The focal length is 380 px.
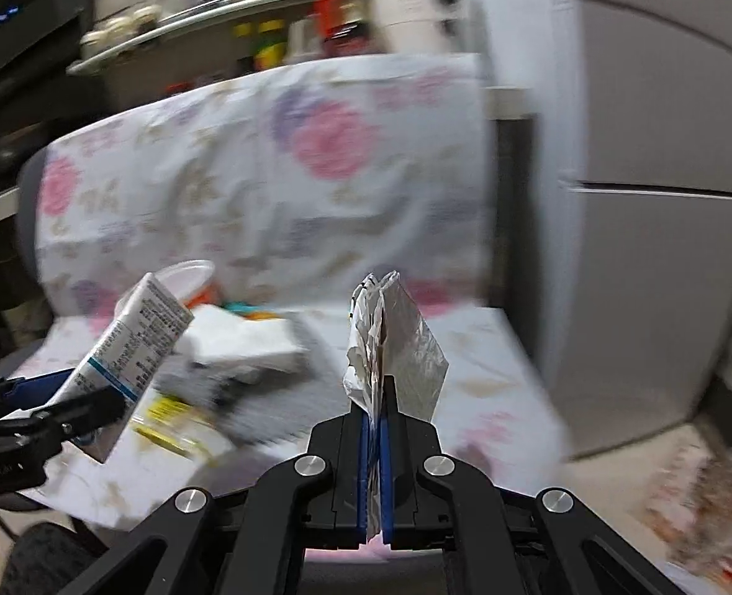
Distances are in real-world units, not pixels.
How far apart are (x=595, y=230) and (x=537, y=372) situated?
0.291 m

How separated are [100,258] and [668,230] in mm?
913

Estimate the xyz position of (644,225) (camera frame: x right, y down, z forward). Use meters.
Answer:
(0.420, -0.109, 0.461)

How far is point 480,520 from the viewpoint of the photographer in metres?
0.059

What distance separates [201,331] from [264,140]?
275 millimetres

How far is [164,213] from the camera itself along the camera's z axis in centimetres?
49.5

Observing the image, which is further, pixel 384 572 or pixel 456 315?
pixel 456 315

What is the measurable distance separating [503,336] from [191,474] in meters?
0.357

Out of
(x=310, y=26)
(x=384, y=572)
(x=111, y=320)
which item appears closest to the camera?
(x=384, y=572)

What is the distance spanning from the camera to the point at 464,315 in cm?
48.1

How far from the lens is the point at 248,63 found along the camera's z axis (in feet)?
2.614

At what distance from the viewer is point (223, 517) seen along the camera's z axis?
0.218 ft

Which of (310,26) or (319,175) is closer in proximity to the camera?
(319,175)

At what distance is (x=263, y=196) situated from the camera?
498mm

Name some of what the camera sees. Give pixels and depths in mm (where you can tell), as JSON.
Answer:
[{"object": "crumpled foil wrapper", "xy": [398, 350]}, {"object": "grey cloth", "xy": [268, 412], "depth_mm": 346}, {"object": "pale fridge", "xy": [678, 182], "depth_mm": 427}, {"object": "white box", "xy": [243, 344], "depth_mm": 360}, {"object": "yellow packet", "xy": [169, 412], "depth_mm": 333}]

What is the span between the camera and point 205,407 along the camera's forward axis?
1.017ft

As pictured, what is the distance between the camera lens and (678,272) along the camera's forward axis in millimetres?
499

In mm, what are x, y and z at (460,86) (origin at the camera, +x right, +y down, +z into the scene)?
(126, -280, 443)
